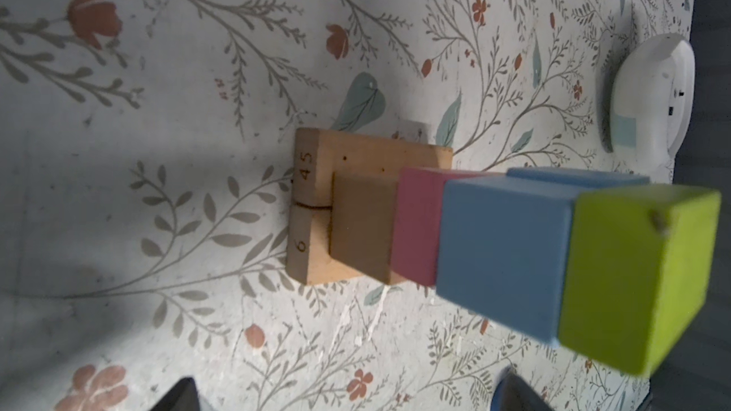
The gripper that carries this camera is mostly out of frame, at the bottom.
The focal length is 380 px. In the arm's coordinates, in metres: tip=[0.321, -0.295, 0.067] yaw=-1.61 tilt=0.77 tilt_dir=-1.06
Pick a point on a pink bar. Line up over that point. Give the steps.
Pink bar: at (414, 255)
Where the gripper would land: (250, 325)
Gap right in the picture ≈ 0.023 m
Gap up in the picture ≈ 0.031 m
Picture right, in the arm's axes = (cos(yaw), sin(yaw)) = (cos(-1.61), sin(-1.61)) = (-0.039, -0.999)
Picture up, in the arm's axes = (-sin(yaw), cos(yaw)) = (0.999, -0.039)
Move = gap right * picture right + gap up * picture up = 0.023 * (-0.039, -0.999) + 0.031 * (0.999, -0.039) = (0.030, -0.024) m
Target = tip + move = (0.321, -0.295) + (0.030, -0.024) = (0.351, -0.319) m
Distance to move = sqrt(0.030^2 + (-0.024)^2) = 0.038 m
Already lined up (within 0.02 m)? 0.038 >= 0.02, so no
